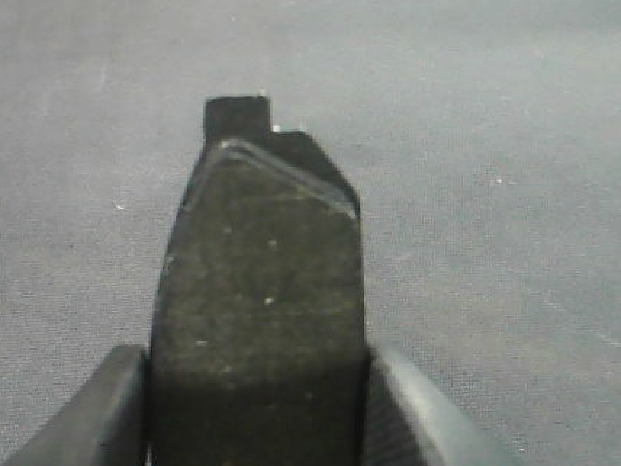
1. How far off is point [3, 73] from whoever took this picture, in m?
about 0.59 m
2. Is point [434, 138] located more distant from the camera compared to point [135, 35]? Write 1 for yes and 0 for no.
0
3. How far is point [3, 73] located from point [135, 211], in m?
about 0.22 m
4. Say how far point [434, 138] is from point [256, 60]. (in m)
about 0.18 m
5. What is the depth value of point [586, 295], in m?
about 0.45 m
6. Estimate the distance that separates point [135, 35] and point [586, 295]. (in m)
about 0.44 m
